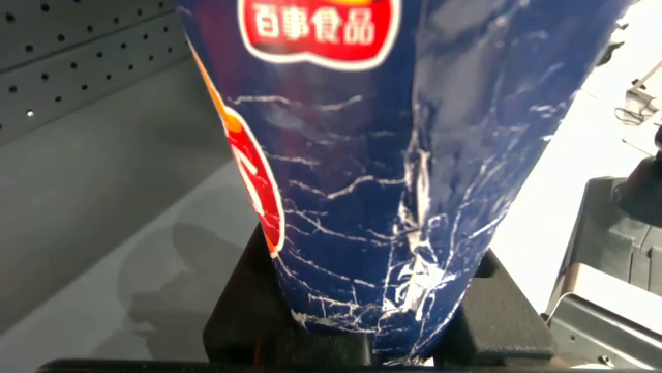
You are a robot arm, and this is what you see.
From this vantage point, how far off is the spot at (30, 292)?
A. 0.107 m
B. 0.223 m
B
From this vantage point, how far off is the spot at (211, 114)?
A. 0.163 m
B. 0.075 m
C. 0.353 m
C
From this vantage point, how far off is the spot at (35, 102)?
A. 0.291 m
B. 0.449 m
A
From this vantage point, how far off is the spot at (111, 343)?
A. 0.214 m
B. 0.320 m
A
